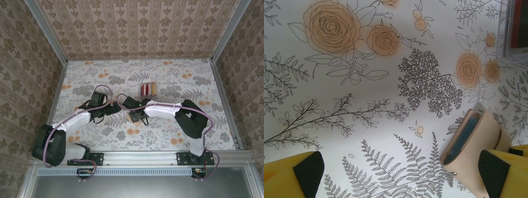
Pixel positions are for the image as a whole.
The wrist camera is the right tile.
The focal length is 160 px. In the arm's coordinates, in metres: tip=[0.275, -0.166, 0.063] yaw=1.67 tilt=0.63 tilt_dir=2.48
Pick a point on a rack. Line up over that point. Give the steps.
Rack: at (503, 41)
Where the gripper would land: (373, 138)
Gap right in the picture: about 0.171 m
Gap up in the picture: about 0.106 m
Picture right, in the arm's axes = (cos(yaw), sin(yaw)) = (cos(1.67), sin(1.67)) = (-0.099, 0.995)
Picture up, in the arm's axes = (-sin(yaw), cos(yaw)) = (-0.995, -0.099)
Move = gap right * picture right + gap up * picture up = 0.171 * (-0.099, 0.995) + 0.106 * (-0.995, -0.099) = (-0.122, 0.160) m
Goal = tip + move = (0.275, -0.166) + (-0.122, 0.160) = (0.153, -0.006) m
Distance to move = sqrt((-0.122)^2 + 0.160^2) = 0.201 m
Lined up before moving (within 0.02 m)? 0.201 >= 0.02, so no
